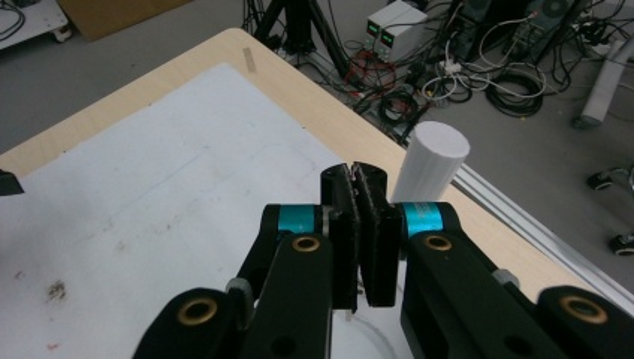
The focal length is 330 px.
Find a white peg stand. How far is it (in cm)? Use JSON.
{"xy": [438, 147], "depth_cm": 10.9}
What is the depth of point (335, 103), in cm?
48.6
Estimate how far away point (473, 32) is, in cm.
134.2
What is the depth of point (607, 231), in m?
1.04
